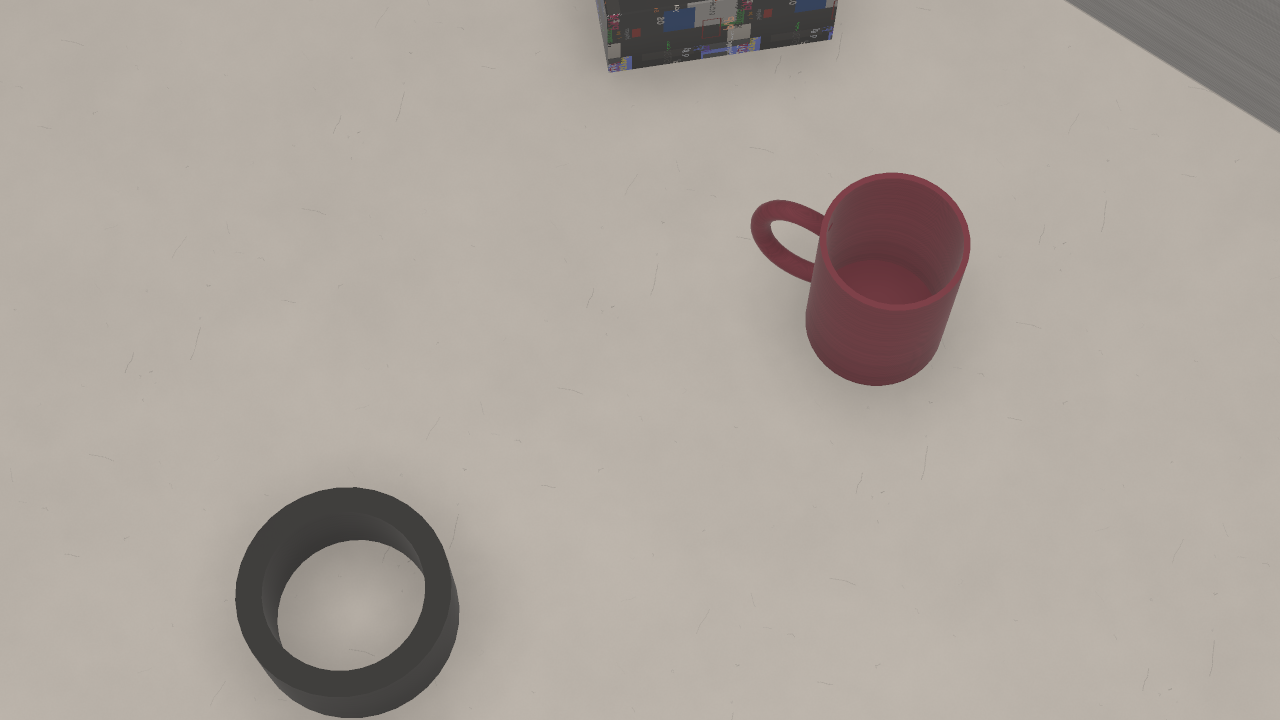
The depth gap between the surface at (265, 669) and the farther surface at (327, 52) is 16.0 centimeters.
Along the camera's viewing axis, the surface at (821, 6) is 116.0 centimeters out.
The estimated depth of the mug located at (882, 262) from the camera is 114.7 centimeters.
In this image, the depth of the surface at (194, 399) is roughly 112.6 centimeters.
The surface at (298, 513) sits 105.5 centimeters from the camera.
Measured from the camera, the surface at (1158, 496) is 110.7 centimeters away.
